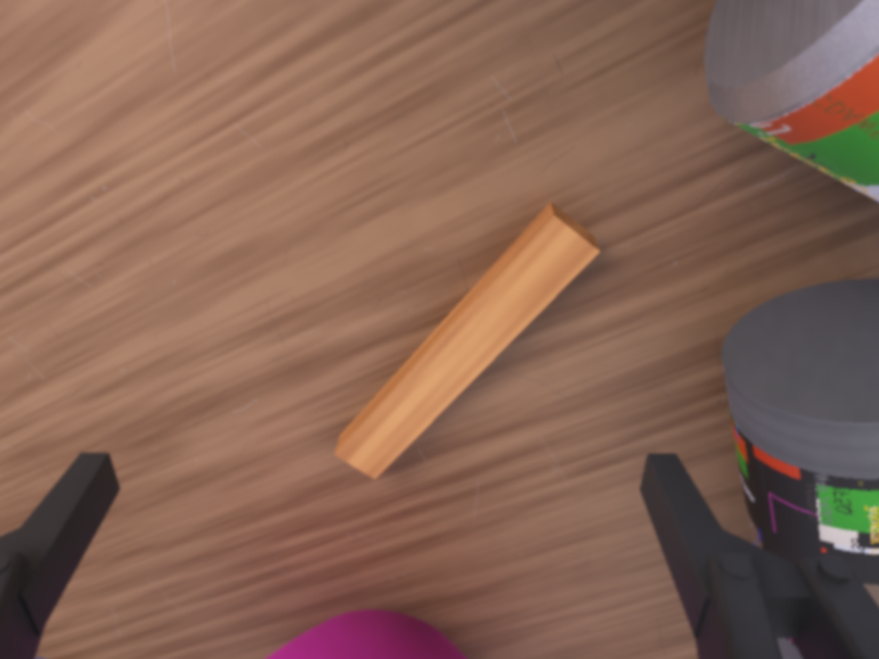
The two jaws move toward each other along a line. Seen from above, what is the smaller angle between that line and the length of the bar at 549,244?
Roughly 53°

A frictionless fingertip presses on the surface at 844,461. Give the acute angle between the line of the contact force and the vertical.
Roughly 25°

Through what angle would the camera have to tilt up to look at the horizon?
Roughly 60°

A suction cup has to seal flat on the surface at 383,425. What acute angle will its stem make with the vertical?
Roughly 0°

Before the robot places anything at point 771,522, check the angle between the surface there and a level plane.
Roughly 66°

